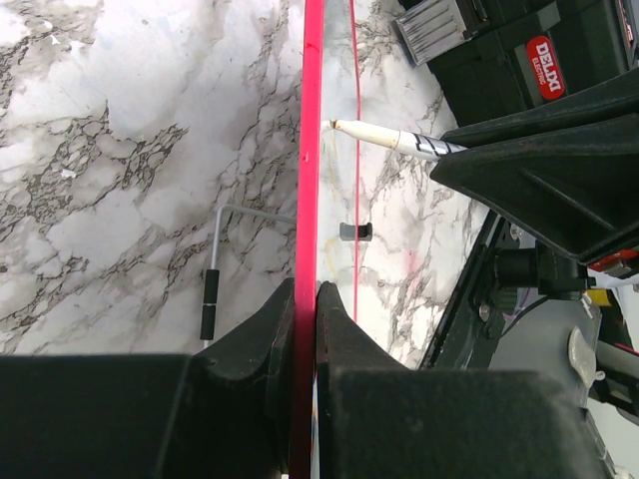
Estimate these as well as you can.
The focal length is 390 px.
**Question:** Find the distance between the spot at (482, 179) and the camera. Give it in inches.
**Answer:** The spot at (482, 179) sits about 6.8 inches away.

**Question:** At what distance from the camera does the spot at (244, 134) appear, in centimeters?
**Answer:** Depth: 33.8 centimeters.

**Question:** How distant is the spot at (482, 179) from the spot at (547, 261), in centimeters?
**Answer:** Close to 45.2 centimeters.

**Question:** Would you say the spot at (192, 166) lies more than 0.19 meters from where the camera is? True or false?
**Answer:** True

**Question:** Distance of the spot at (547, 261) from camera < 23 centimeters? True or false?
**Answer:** False

